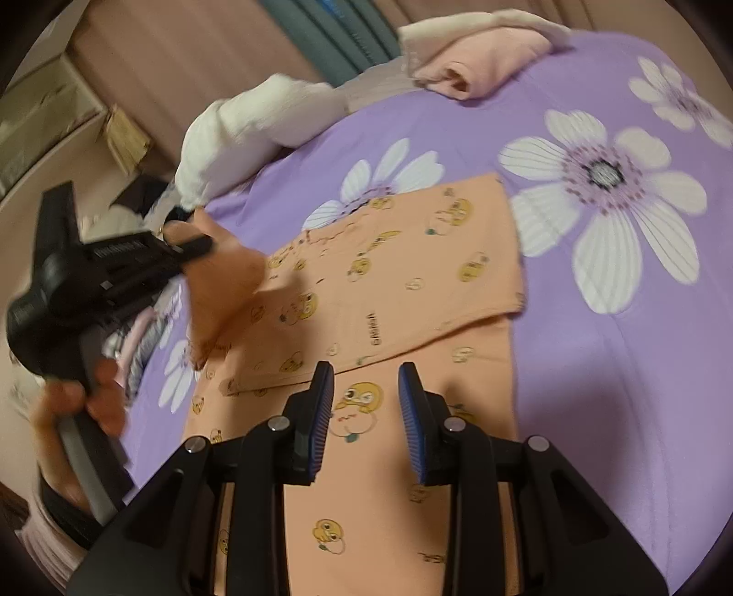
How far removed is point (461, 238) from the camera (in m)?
0.220

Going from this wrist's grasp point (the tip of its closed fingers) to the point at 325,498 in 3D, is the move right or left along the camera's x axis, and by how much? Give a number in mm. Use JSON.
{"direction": "left", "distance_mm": 29}

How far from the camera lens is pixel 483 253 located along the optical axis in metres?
0.197

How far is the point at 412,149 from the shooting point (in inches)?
13.59

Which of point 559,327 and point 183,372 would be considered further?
point 183,372

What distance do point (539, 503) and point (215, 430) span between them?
12.01 inches

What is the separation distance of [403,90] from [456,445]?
0.636 metres

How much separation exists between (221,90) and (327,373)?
1516 mm

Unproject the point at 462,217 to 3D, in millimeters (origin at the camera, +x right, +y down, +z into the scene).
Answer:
(84, -73, 232)

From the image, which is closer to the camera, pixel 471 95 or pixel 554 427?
pixel 554 427

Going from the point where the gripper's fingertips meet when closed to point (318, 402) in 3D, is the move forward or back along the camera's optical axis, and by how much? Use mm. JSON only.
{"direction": "back", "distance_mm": 38}

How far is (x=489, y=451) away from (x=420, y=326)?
13.3 centimetres

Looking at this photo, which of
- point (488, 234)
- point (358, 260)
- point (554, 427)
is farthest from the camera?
point (358, 260)

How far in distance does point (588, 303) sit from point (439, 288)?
4.30 inches

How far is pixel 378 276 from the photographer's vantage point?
9.97 inches

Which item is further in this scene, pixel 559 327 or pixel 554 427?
pixel 559 327

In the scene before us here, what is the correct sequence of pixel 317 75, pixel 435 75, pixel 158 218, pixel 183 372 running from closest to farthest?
pixel 435 75 < pixel 183 372 < pixel 158 218 < pixel 317 75

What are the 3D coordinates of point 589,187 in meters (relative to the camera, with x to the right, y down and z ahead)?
(0.193, -0.098, 0.173)

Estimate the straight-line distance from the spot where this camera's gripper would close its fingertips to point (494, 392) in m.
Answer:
0.071

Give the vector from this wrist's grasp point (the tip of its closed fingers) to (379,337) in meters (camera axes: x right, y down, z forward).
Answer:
(0.008, -0.009, 0.082)

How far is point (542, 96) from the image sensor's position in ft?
0.794

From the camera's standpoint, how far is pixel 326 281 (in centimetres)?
29.3

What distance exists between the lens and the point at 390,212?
0.300 meters

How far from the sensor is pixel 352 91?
70.6 centimetres

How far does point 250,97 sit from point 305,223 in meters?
0.279

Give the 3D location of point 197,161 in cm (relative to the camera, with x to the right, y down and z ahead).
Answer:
(-35.6, -28.9, 45.5)

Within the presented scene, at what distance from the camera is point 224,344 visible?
334 millimetres
